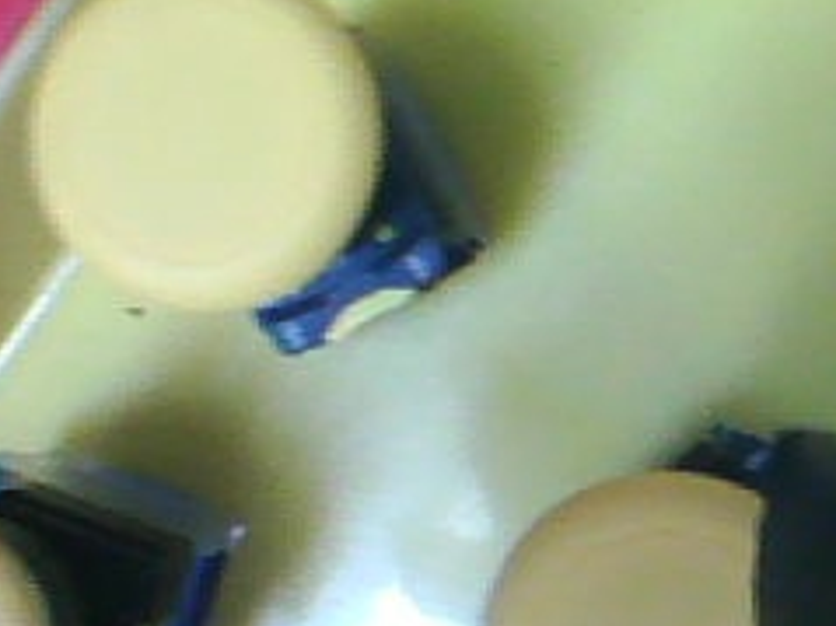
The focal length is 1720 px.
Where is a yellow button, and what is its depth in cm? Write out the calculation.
Position in the image: (204, 117)
Edge pixels: (39, 80), (371, 191)
Span in pixels = √((371 - 39)² + (191 - 80)²) = 350 px
Physical span ≈ 3.9 cm
Distance from the camera = focal length · physical span / span in pixels = 1720 · 3.9 / 350 = 19.2 cm
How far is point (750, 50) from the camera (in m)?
0.246
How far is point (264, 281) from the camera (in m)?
0.180
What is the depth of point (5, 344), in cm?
26.5
